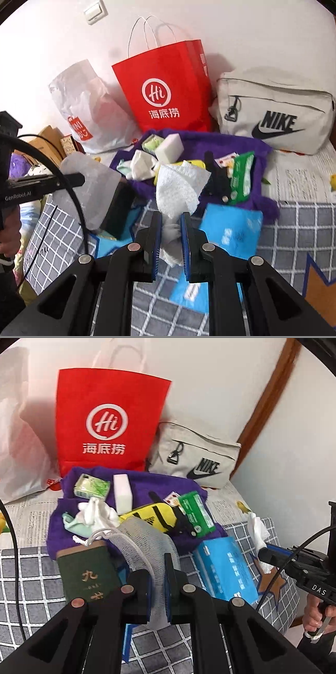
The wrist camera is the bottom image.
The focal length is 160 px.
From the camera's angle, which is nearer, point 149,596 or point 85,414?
point 149,596

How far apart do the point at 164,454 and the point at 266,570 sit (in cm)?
36.0

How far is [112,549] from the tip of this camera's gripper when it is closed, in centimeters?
14.0

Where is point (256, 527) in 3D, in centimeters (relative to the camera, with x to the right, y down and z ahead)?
(11.3, 2.5, 17.7)

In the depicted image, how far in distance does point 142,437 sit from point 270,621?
22.17 inches

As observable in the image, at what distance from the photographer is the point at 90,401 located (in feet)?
0.76

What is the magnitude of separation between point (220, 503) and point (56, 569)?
48.2cm

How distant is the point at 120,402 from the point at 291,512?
71.9 cm

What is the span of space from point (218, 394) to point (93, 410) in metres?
0.44

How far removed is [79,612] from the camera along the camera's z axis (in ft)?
0.17

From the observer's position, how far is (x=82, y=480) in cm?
31.4

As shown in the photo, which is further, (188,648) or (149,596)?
(188,648)

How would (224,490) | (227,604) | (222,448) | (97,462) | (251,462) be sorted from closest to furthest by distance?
(227,604) → (97,462) → (222,448) → (224,490) → (251,462)

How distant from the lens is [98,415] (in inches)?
10.20

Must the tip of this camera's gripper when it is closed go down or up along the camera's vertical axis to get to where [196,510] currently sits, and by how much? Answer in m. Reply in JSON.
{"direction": "up", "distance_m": 0.034}

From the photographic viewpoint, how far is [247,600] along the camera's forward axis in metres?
0.23

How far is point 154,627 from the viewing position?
0.352 feet

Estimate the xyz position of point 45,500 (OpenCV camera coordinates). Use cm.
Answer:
(-27.1, -1.7, 27.6)

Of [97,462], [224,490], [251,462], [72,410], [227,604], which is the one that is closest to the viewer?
[227,604]

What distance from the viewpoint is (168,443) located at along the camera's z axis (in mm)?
411

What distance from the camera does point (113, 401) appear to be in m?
0.25

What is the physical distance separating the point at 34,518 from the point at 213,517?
0.46 metres

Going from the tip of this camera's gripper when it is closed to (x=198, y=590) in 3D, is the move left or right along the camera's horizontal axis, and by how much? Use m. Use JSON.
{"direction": "right", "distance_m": 0.027}

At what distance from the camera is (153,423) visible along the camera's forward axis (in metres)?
0.32

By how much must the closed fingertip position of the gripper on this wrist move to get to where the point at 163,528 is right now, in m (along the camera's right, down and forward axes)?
(0.002, 0.002, 0.189)

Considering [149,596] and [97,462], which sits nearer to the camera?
[149,596]

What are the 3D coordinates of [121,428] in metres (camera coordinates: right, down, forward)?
(-0.096, -0.168, 0.300)
